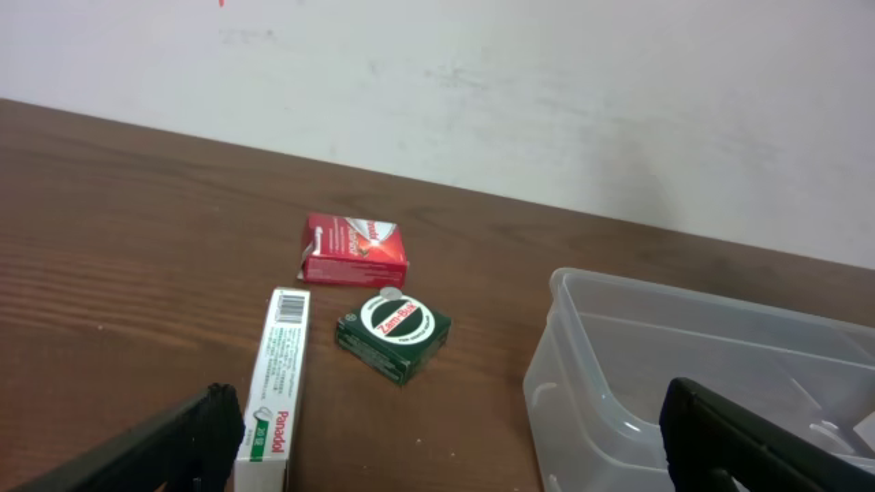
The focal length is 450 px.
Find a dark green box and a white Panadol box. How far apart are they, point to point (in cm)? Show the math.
Dark green box: at (393, 332), depth ≈ 31.9 cm
White Panadol box: at (275, 390), depth ≈ 22.6 cm
Gap across the image ≈ 5.1 cm
Depth gap = 31.9 − 22.6 = 9.3 cm
Total distance = √(gap across the image² + depth gap²) = √(5.1² + 9.3²) = 10.6 cm
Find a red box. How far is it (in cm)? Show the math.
Pixel: (353, 248)
Edges: (303, 246), (405, 255)
Apparent size = √((405 − 303)² + (255 − 246)²) = 102 px
Actual size ≈ 8.8 cm
Depth = focal length × actual size ÷ apparent size = 450 × 8.8 ÷ 102 = 38.8 cm
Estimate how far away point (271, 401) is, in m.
0.220
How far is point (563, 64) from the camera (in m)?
0.546
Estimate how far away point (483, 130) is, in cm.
58.4
